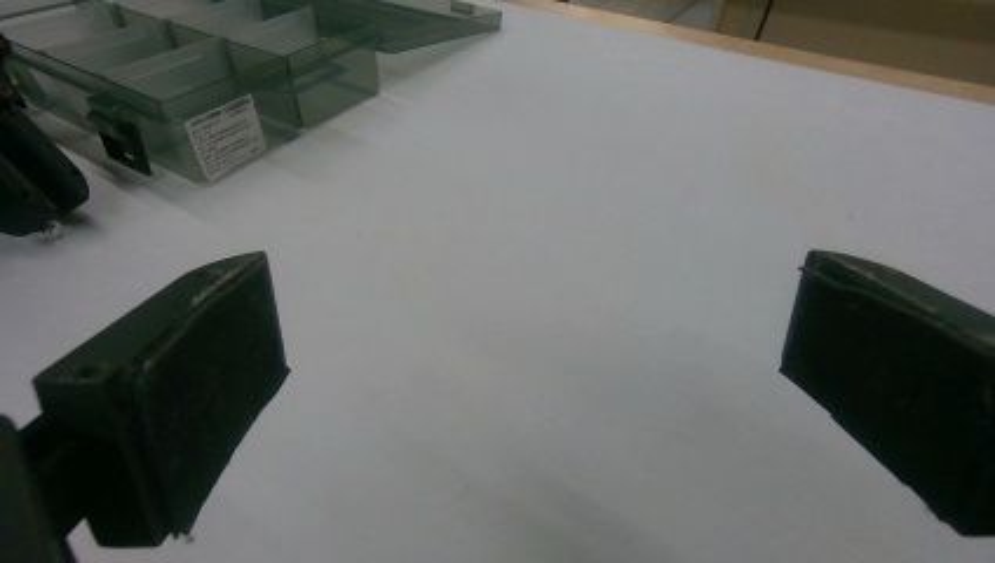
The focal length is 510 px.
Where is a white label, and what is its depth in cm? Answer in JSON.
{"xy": [221, 130], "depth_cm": 22.8}
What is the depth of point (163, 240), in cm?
20.8
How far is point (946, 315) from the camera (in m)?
0.064
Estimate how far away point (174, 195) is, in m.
0.232
